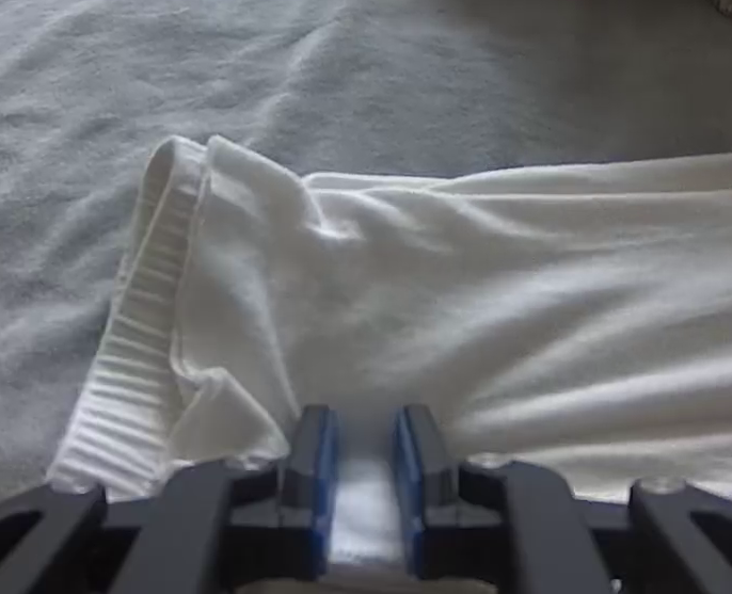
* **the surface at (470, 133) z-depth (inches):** 9
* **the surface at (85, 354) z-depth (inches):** 7
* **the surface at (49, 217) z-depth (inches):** 8
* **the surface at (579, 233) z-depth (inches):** 8
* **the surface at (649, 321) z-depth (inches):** 7
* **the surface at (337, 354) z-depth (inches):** 7
